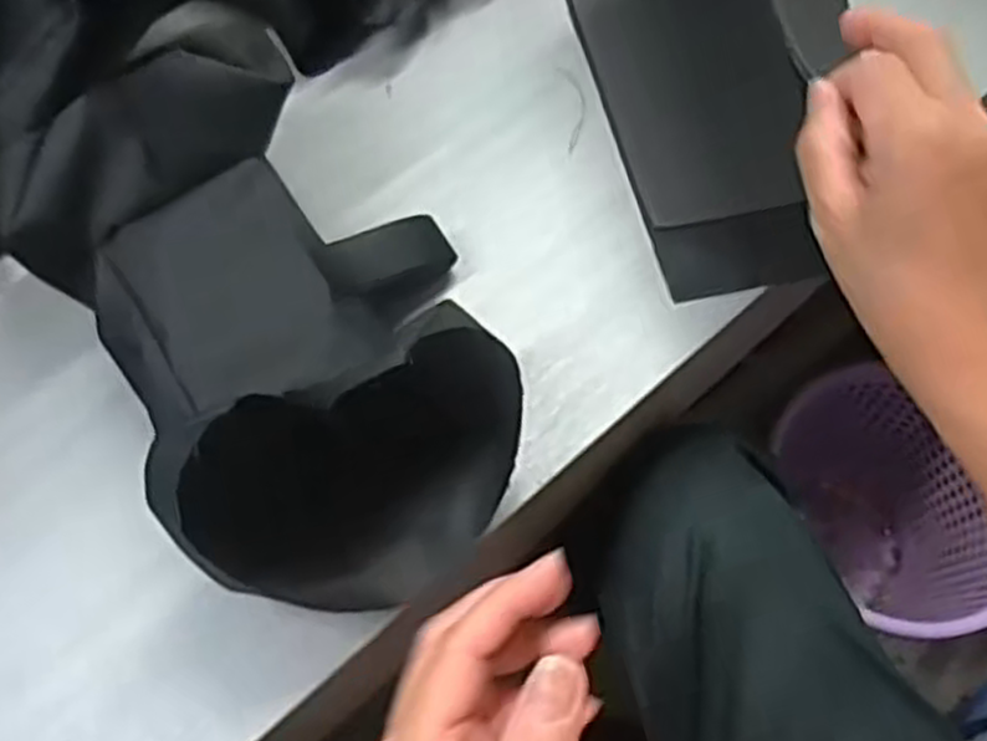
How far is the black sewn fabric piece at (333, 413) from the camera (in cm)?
43.3
